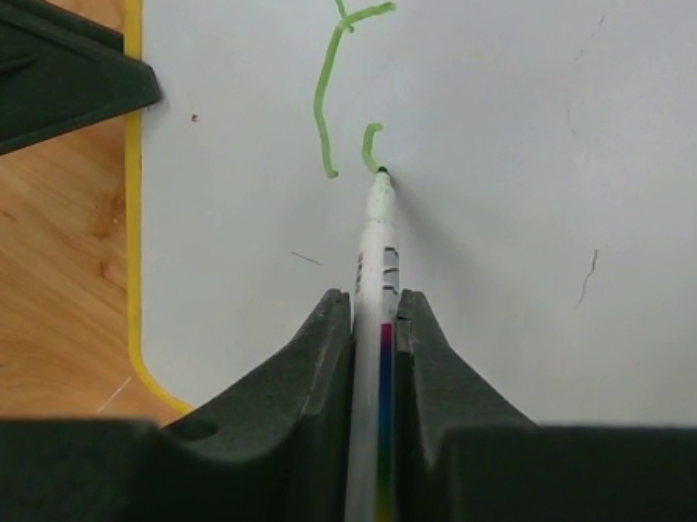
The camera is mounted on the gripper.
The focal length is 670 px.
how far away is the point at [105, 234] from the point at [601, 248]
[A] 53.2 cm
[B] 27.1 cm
[B] 27.1 cm
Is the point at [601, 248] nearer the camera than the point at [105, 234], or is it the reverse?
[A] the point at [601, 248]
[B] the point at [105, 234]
[A] the point at [601, 248]
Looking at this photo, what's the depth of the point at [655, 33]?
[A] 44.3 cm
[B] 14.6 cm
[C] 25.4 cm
[B] 14.6 cm
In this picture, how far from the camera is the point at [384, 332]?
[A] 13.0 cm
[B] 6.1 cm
[A] 13.0 cm
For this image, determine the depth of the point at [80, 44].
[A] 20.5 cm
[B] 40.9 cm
[A] 20.5 cm
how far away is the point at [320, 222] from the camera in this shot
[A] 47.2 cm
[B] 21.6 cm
[B] 21.6 cm
